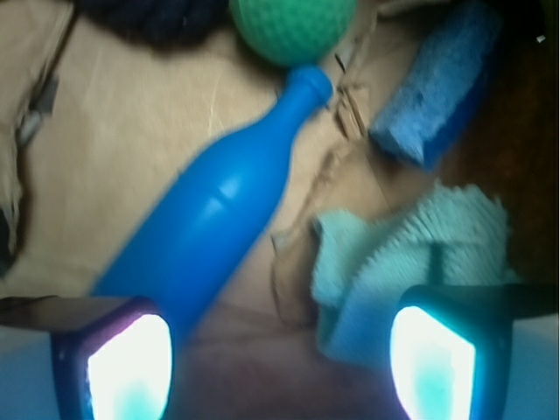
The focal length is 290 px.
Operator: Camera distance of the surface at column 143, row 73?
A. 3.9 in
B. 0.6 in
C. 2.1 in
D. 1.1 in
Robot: A.
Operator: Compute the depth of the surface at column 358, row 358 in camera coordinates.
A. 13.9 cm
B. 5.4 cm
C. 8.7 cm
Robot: C.
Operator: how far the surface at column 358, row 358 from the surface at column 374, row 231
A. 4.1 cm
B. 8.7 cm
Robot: A.
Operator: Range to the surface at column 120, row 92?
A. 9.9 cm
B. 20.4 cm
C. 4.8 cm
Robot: A.
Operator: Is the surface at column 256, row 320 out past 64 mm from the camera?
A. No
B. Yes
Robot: B.
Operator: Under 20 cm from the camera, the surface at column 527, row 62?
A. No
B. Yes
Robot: B.
